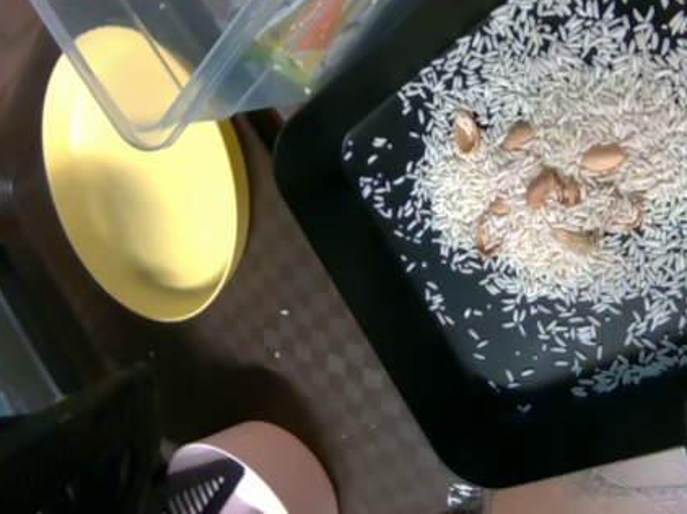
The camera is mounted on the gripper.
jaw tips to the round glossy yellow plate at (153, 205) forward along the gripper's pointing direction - 0.250 metres
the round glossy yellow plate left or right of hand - left
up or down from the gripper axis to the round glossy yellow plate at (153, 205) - down
